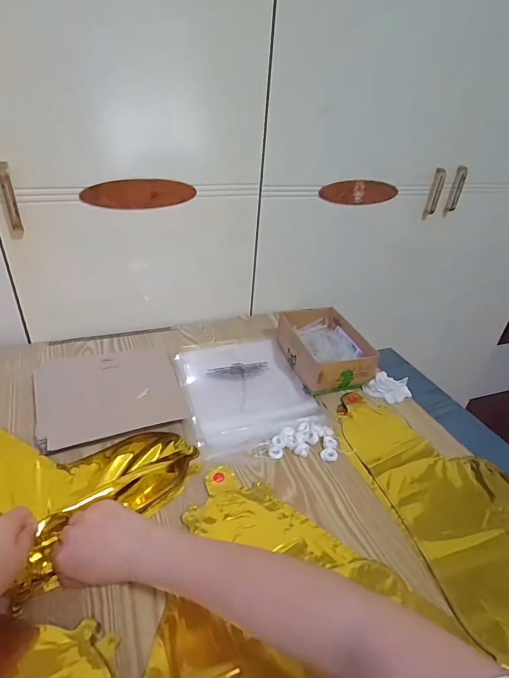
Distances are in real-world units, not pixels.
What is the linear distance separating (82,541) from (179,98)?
2.166ft

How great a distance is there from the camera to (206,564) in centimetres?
34.2

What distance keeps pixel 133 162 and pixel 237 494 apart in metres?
0.582

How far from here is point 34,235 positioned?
65.8 cm

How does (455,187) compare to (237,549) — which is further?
(455,187)

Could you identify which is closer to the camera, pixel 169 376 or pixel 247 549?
pixel 247 549

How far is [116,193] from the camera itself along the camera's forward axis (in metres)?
0.675

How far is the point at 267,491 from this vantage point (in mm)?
522

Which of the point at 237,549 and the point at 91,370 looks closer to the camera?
the point at 237,549

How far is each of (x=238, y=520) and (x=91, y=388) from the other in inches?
12.69

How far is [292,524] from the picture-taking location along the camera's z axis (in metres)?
0.488

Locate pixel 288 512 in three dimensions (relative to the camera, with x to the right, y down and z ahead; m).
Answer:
(0.044, 0.223, 0.503)

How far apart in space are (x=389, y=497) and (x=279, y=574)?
11.04 inches

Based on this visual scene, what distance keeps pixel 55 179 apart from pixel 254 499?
0.598 meters

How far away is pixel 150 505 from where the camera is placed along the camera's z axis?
496mm

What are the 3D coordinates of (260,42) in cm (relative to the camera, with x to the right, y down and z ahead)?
(0.9, -46.9, 61.7)

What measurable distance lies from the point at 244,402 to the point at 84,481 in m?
0.280

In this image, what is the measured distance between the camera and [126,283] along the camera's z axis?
76.4cm

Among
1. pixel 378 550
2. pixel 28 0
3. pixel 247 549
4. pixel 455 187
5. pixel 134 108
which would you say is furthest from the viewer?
pixel 455 187

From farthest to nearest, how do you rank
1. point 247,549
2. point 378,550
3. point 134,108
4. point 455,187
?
point 455,187, point 134,108, point 378,550, point 247,549

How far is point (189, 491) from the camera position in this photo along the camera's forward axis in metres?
0.512

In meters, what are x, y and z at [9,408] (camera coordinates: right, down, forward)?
(-0.383, 0.109, 0.610)

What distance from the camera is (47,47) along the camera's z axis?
578mm
